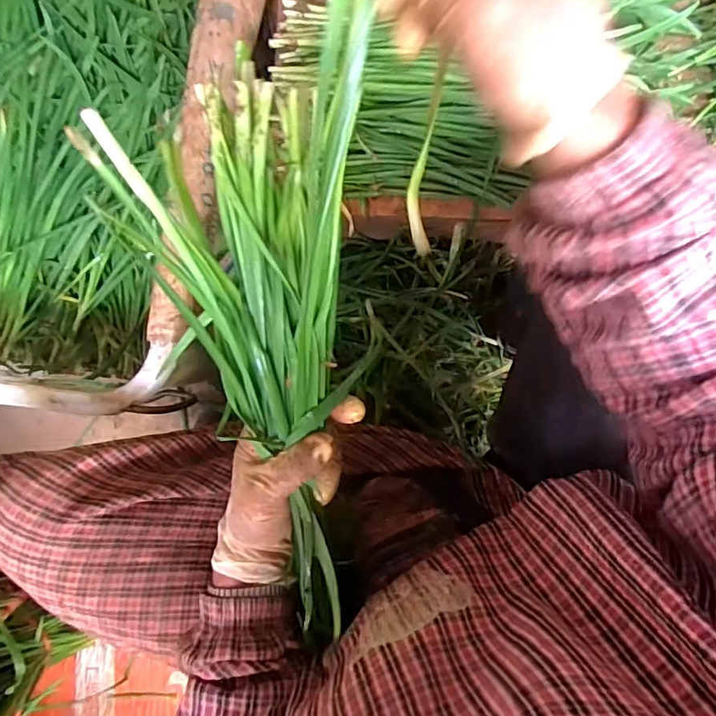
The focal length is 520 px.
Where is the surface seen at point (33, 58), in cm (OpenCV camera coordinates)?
(-39.3, -36.2, 62.3)

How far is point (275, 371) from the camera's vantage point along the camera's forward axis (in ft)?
1.116

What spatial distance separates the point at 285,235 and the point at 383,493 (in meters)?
0.277

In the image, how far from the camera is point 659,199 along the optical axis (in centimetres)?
21.7

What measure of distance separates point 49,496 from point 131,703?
545 mm

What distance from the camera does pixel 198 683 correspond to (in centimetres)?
33.7

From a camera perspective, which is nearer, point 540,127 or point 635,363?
point 540,127

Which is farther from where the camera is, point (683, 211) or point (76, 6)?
point (76, 6)

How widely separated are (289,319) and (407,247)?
1.336 feet

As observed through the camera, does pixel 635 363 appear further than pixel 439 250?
No

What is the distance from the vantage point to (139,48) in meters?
0.629

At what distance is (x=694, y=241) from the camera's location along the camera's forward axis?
22.6cm

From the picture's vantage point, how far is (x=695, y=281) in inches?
9.43

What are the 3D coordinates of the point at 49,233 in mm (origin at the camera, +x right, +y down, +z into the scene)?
(-375, -152, 629)

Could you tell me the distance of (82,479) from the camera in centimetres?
41.3

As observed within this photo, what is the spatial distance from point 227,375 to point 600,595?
0.265 meters

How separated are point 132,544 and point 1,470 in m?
0.117

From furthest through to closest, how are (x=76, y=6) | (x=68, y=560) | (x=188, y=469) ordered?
(x=76, y=6) → (x=188, y=469) → (x=68, y=560)

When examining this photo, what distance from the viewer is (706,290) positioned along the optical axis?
23.9 cm

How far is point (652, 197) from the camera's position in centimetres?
21.7

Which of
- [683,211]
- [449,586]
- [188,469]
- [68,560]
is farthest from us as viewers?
[188,469]

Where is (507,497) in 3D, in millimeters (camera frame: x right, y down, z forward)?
(128, 120, 445)

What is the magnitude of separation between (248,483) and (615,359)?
0.243 meters
